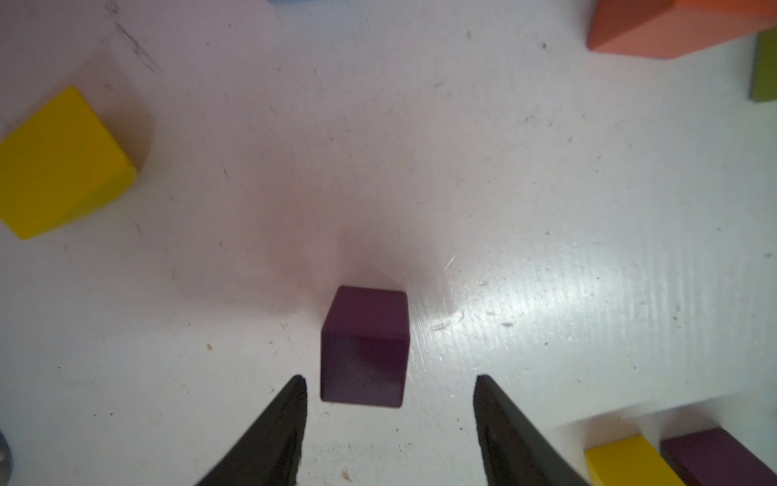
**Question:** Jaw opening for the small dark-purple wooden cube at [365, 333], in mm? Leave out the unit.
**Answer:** 28

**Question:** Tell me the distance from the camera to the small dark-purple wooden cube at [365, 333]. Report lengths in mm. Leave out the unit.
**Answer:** 87

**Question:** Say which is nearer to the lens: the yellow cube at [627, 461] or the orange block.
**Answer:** orange block

